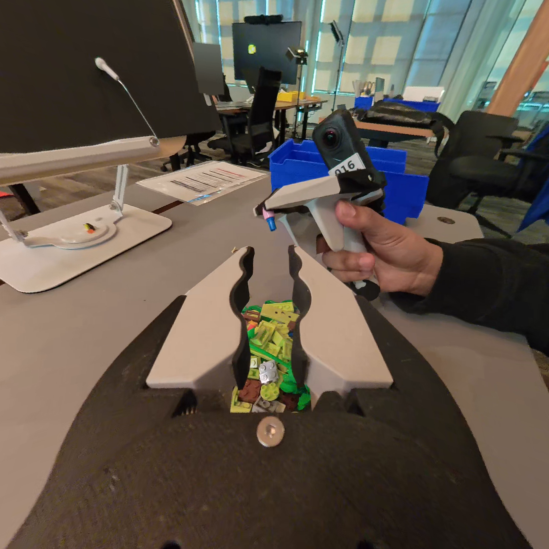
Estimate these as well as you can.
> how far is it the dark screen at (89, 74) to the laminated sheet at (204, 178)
Approximately 36.4 centimeters.
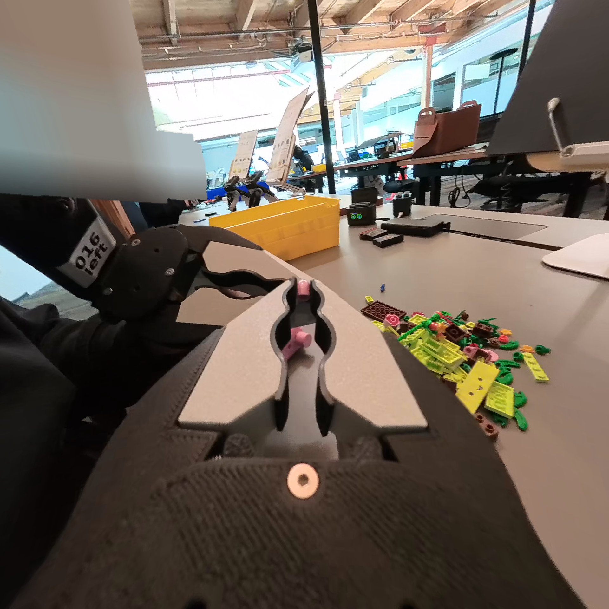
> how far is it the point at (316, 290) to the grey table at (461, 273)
Approximately 35.2 centimeters.
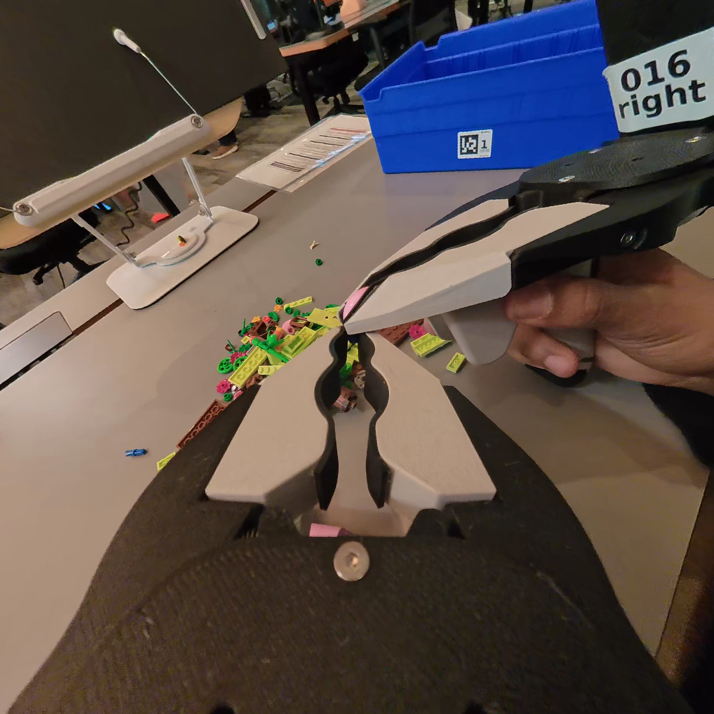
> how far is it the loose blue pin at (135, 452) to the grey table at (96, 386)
Approximately 13.0 centimeters.
